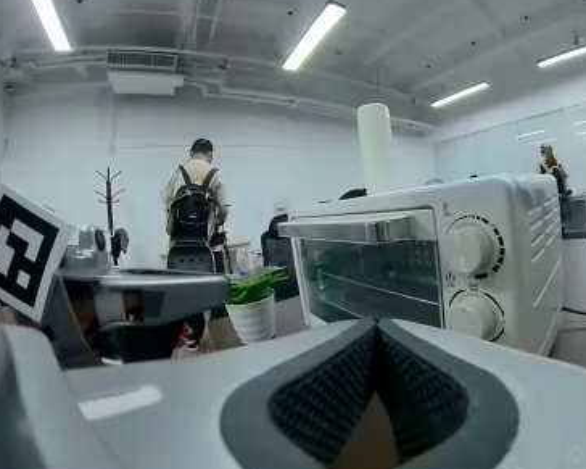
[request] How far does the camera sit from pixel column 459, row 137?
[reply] Approx. 397.8 centimetres
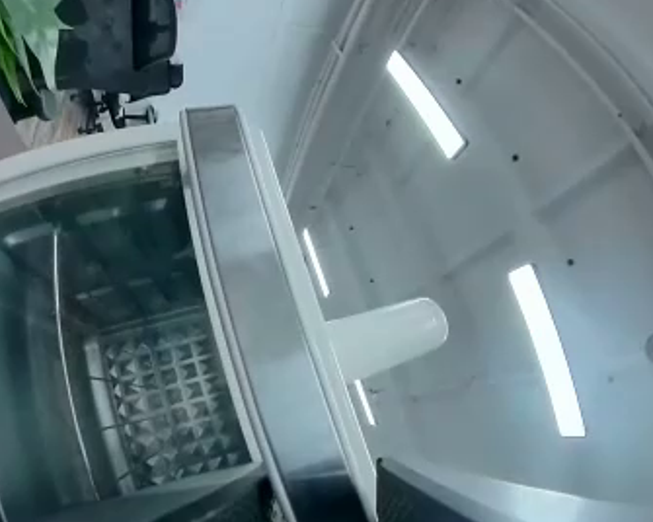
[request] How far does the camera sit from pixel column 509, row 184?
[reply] Approx. 252.7 centimetres
